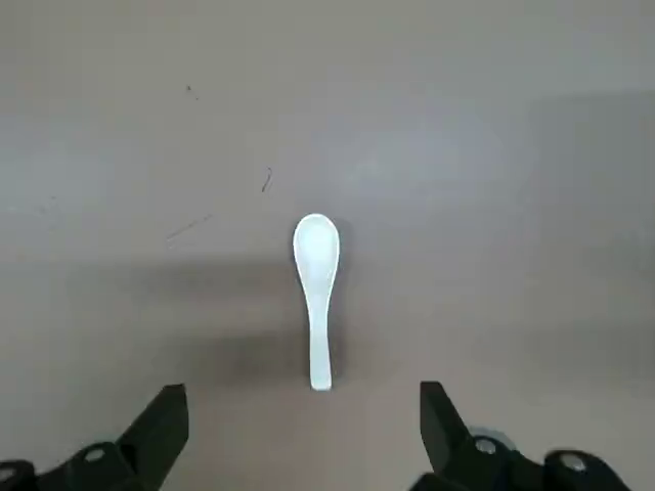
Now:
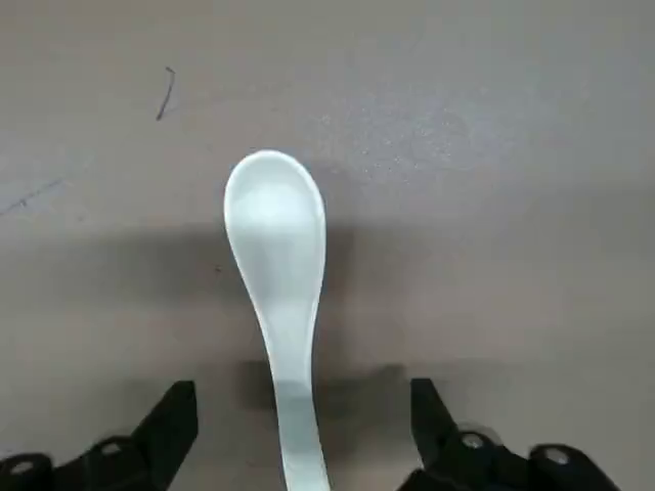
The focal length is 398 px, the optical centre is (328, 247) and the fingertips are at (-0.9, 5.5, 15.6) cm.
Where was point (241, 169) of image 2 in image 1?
[303, 222]
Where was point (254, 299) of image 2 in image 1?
[304, 287]
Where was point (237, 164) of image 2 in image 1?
[302, 219]
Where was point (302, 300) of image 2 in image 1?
[326, 289]
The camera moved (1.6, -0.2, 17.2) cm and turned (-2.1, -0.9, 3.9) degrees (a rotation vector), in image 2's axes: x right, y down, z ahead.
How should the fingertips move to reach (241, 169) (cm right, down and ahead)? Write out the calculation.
Same point in image 1: (303, 222)
Lens distortion: small
Without the rotation = (303, 222) rotated by (2.1, 0.9, -3.9) degrees = (307, 209)
Disparity in x = 307 - 241 = 66 px
Pixels from centre = 307 - 328 = -21 px
Depth = (focal length * move right - pixels from centre * move ahead) / disparity = (398 * 1.6 - (-21) * 17.2) / 66 = (636.8 - (-361.2)) / 66 = 998 / 66 = 15.1 cm
Right of the camera = (x - centre x) * depth / focal length = (241 - 328) * 15.1 / 398 = -3.3 cm
Down from the camera = (y - centre y) * depth / focal length = (169 - 247) * 15.1 / 398 = -3.0 cm
From the fingertips = (right, down, depth) - fingertips = (-3.3, -3.0, 15.1) - (-0.9, 5.5, 15.6) = (-2.4, -8.5, -0.5) cm
Between the fingers? no
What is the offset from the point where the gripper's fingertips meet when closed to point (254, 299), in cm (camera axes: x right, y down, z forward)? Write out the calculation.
Same point in image 1: (304, 287)
Lens distortion: small
Without the rotation = (304, 287) rotated by (2.1, 0.9, -3.9) degrees = (313, 274)
Disparity in x = 313 - 254 = 59 px
Pixels from centre = 313 - 328 = -15 px
Depth = (focal length * move right - pixels from centre * move ahead) / disparity = (398 * 1.6 - (-15) * 17.2) / 59 = (636.8 - (-258)) / 59 = 894.8 / 59 = 15.2 cm
Right of the camera = (x - centre x) * depth / focal length = (254 - 328) * 15.2 / 398 = -2.8 cm
Down from the camera = (y - centre y) * depth / focal length = (299 - 247) * 15.2 / 398 = 2.0 cm
From the fingertips = (right, down, depth) - fingertips = (-2.8, 2.0, 15.2) - (-0.9, 5.5, 15.6) = (-1.9, -3.5, -0.4) cm
Between the fingers? no
